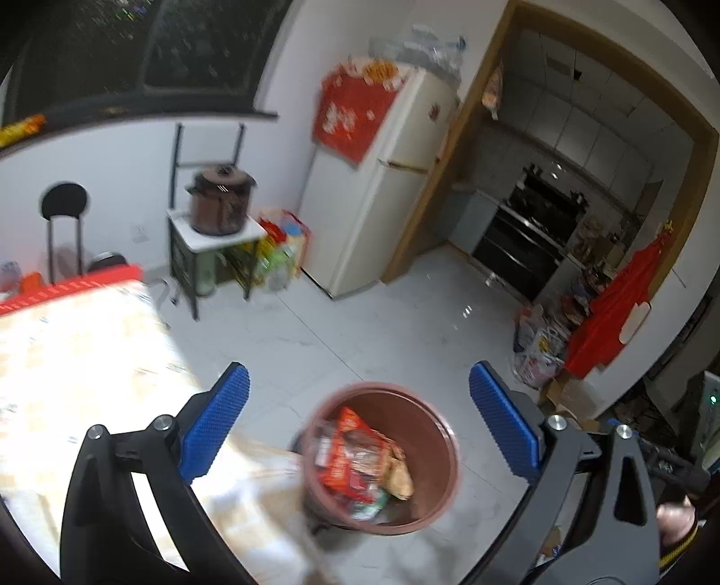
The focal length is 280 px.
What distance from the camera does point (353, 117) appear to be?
120.5cm

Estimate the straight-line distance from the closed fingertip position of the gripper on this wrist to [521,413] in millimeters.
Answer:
79

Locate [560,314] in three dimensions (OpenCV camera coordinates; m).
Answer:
(1.822, 0.232, 2.034)

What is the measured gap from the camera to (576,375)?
127.6cm

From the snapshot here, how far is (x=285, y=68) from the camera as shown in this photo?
41.05 inches

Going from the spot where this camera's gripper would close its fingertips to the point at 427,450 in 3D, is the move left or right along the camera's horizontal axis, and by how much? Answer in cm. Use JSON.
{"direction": "right", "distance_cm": 12.4}

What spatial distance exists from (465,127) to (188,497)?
1.789 metres

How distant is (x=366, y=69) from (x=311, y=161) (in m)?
0.715

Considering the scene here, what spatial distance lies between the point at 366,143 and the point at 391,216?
46.7cm

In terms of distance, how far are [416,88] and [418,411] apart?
4.011ft

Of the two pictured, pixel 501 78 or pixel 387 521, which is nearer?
pixel 387 521

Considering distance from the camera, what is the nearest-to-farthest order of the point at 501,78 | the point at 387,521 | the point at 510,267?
the point at 387,521, the point at 501,78, the point at 510,267

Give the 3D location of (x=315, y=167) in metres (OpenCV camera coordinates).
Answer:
(-0.260, -0.696, 1.476)

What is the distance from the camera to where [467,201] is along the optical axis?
275.5cm

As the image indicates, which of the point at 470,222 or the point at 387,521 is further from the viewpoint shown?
the point at 470,222

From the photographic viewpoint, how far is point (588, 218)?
231.4 cm

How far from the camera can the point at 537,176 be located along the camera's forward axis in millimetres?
2572

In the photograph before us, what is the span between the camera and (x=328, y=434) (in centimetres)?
35.9

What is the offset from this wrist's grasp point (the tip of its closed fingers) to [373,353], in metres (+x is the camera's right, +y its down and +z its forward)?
(0.070, 0.313, 1.346)

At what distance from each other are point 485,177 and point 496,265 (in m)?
1.121

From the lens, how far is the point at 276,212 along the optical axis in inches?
66.26

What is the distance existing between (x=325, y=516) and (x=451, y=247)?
3121 millimetres

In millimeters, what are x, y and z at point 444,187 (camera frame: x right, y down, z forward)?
(563, -676, 1716)

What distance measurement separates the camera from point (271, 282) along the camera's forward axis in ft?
4.946

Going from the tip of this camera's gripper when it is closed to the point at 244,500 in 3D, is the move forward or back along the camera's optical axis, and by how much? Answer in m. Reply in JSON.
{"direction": "forward", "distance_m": 0.058}

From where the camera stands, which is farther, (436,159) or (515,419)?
(436,159)

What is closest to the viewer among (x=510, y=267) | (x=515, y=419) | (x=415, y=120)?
(x=515, y=419)
